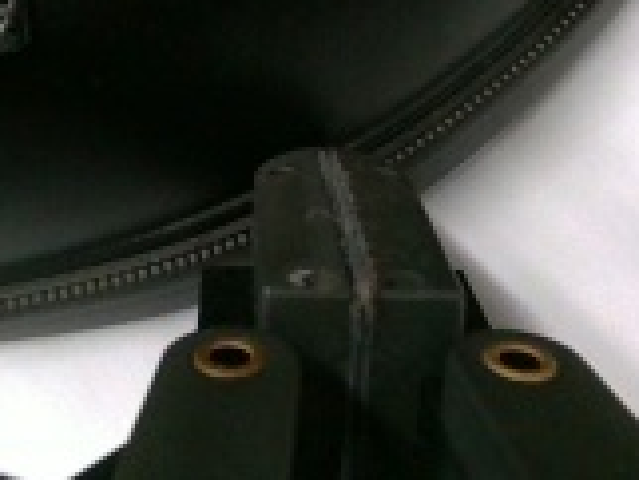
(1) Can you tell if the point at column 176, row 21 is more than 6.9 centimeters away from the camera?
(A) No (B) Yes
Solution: B
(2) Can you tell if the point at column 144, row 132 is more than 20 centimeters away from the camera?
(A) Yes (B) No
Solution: B
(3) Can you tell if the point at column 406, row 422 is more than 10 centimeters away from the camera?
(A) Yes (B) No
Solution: B
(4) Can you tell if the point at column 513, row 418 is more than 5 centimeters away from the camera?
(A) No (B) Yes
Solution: B
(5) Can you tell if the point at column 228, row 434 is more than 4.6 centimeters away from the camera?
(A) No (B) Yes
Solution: B
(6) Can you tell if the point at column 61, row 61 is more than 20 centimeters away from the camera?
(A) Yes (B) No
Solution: B
